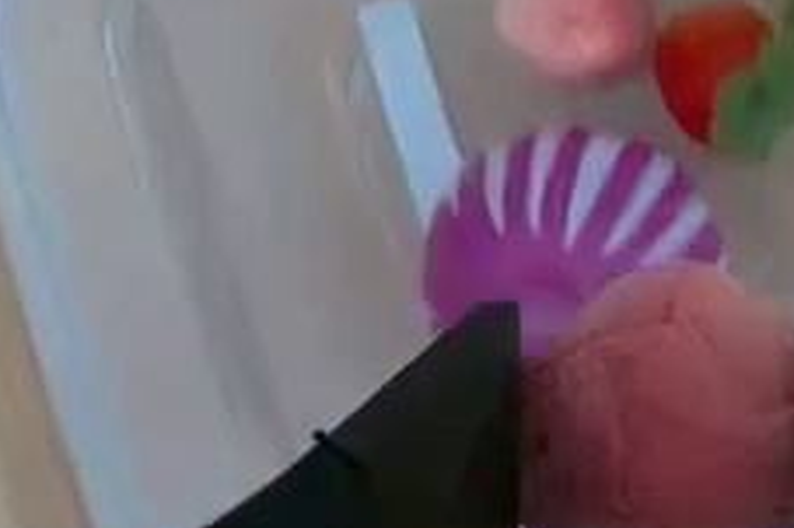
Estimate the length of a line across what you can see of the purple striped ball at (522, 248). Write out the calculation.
Real size ≈ 4.9 cm
Opposite edges: (425, 300), (676, 167)
Size in the image = √((676 − 425)² + (300 − 167)²) = 284 px
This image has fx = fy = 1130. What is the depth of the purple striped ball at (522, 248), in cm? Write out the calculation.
Depth = focal length × real size ÷ size in the image = 1130 × 4.9 ÷ 284 = 19.5 cm
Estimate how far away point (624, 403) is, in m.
0.09
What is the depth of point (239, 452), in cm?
24.7
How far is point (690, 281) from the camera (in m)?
0.10
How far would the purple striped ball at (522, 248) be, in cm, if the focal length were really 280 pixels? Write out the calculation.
Depth = focal length × real size ÷ size in the image = 280 × 4.9 ÷ 284 = 4.8 cm
